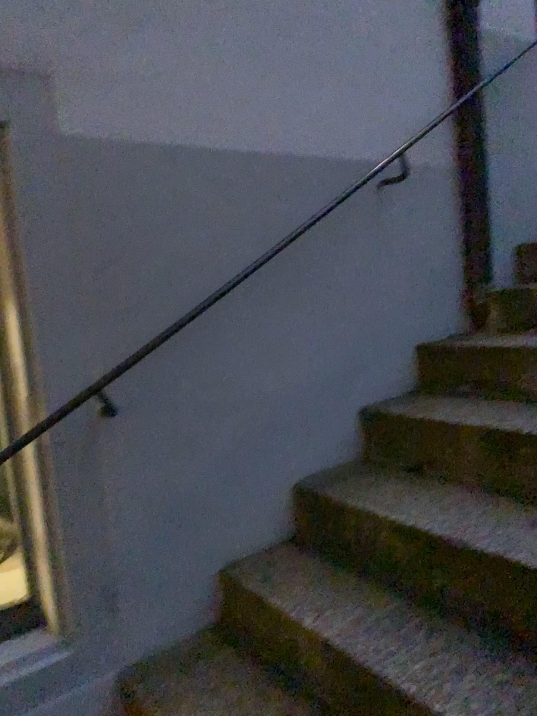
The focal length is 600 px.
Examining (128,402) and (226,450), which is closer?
(128,402)

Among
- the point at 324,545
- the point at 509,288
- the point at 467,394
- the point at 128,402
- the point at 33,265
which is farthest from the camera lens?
the point at 509,288

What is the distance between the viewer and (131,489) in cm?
160

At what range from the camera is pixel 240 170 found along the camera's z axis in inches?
71.5

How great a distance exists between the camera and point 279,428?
191cm

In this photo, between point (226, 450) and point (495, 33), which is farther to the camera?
point (495, 33)

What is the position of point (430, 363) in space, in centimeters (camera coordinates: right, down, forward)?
(59, 5, 217)

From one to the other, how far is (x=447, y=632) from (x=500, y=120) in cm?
207

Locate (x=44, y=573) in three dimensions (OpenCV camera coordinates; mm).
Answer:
(-561, 562, 1502)

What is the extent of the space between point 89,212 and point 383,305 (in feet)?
3.72

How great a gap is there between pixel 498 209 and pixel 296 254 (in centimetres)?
108

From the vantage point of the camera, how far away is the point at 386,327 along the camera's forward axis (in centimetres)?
222

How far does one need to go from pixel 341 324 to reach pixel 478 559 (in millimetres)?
968

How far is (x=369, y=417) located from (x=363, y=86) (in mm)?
1175

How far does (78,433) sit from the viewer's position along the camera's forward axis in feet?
4.96

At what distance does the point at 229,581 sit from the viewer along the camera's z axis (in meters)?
1.67

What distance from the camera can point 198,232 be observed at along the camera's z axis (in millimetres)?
1718

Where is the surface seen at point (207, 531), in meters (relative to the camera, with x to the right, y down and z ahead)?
(-0.18, 0.53, 1.75)

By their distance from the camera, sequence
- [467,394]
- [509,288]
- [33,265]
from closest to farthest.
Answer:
1. [33,265]
2. [467,394]
3. [509,288]

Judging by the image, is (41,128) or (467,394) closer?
(41,128)

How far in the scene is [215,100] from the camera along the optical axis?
1759mm

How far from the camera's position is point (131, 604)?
5.27 ft

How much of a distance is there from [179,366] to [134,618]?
69 centimetres
